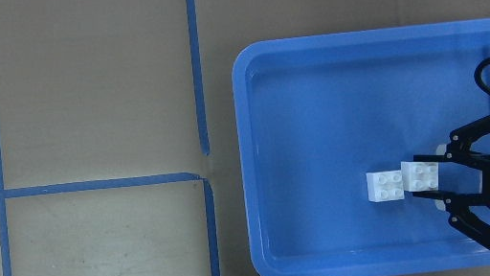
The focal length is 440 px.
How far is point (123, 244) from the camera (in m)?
0.514
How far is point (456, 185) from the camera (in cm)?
50.7
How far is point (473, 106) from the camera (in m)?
0.508
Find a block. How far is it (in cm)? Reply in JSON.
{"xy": [385, 184], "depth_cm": 49.0}
